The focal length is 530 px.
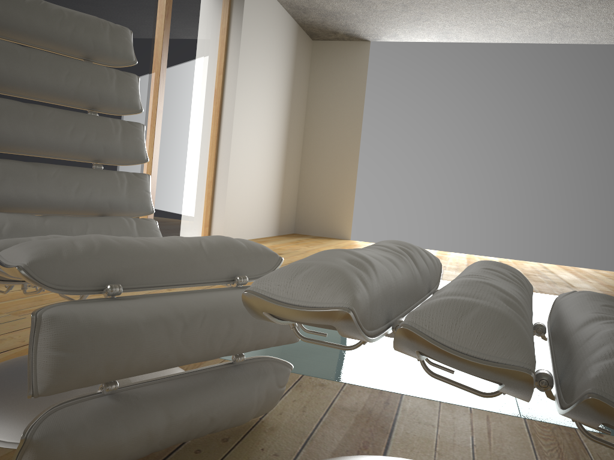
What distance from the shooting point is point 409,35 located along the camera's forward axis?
6107 mm

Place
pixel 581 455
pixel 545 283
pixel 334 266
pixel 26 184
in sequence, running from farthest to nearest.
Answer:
pixel 545 283
pixel 26 184
pixel 581 455
pixel 334 266

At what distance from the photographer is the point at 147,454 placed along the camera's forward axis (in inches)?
36.1

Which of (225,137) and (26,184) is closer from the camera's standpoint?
(26,184)

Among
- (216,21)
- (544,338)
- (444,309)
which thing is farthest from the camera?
(216,21)

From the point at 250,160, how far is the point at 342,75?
209 centimetres

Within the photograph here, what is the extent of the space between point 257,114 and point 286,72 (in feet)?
3.02

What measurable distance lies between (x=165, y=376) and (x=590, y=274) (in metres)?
5.19

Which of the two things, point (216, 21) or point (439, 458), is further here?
point (216, 21)

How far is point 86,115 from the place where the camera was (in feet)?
4.73

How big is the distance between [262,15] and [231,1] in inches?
17.4

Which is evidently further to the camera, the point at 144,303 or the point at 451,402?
the point at 451,402

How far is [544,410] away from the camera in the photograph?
4.57 feet

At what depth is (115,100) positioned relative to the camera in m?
1.54

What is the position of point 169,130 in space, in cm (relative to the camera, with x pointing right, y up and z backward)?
(-104, 63, -402)

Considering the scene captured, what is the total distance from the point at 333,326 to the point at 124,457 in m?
0.53

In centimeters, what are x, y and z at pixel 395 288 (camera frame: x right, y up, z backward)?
(11, -9, -67)

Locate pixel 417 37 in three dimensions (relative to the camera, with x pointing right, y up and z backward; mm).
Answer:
(1276, 2051, -6165)

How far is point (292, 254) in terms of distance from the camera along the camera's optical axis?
4.38 metres

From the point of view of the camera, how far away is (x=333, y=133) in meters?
6.63

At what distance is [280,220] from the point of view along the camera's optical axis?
20.4ft

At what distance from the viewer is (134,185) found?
4.89 ft

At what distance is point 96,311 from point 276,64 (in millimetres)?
5068
